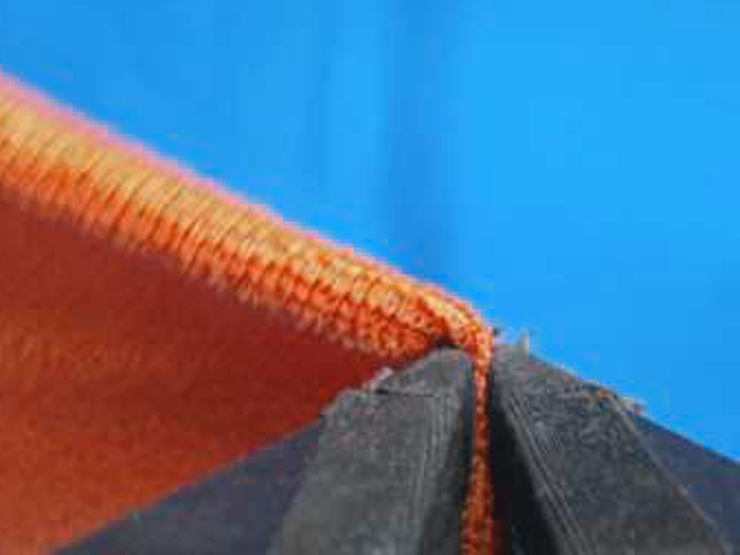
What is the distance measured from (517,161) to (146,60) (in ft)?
0.317

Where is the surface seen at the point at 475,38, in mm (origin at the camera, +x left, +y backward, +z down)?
(-28, -373, -64)

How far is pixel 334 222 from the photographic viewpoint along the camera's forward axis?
1.129 feet

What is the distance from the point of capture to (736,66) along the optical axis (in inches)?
15.18

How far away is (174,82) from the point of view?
352 millimetres

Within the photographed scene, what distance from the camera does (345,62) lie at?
36.3 centimetres

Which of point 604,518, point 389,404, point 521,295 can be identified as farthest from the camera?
point 521,295

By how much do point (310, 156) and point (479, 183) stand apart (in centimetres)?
4.3

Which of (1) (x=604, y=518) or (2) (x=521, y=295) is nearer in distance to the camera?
(1) (x=604, y=518)

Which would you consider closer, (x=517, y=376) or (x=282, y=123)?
(x=517, y=376)

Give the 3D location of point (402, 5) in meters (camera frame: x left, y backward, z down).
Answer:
(-0.009, -0.373, -0.072)

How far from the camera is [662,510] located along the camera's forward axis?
90mm

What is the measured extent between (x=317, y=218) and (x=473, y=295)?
4.3 centimetres

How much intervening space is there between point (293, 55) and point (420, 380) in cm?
24.4

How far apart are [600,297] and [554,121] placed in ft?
0.166

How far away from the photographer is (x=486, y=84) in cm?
36.8

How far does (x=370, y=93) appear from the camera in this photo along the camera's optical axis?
36.1 cm

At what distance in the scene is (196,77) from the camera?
1.160 ft

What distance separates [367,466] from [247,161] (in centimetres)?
25.1

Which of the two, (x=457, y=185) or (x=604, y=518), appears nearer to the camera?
(x=604, y=518)

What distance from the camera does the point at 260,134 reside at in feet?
1.149

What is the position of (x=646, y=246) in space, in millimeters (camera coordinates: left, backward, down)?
(-71, -357, -8)

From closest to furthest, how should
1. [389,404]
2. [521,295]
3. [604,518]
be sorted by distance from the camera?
[604,518], [389,404], [521,295]
